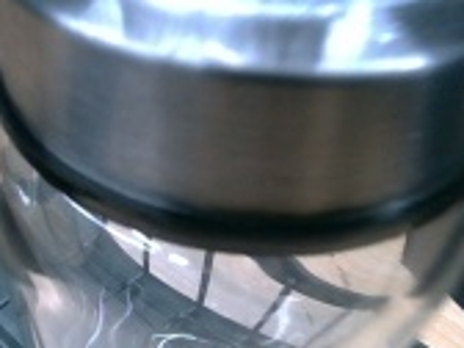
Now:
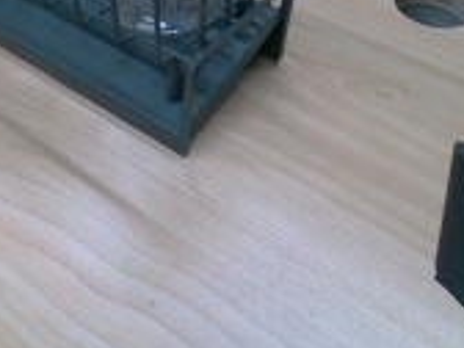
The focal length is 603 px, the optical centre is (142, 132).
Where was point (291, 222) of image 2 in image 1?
out of view
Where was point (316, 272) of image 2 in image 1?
out of view
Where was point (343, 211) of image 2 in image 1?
out of view
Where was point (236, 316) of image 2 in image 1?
out of view
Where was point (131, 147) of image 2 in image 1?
out of view
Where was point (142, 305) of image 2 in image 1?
out of view
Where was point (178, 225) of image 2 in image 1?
out of view
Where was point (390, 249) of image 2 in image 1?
out of view
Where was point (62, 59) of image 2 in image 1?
out of view
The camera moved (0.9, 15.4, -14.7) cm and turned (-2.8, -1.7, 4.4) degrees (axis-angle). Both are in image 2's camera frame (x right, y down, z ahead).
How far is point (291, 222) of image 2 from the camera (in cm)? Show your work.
In image 1: out of view, so can't triangulate
Depth ≈ 27.9 cm
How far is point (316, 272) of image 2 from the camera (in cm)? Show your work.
In image 1: out of view, so can't triangulate
Depth ≈ 26.1 cm
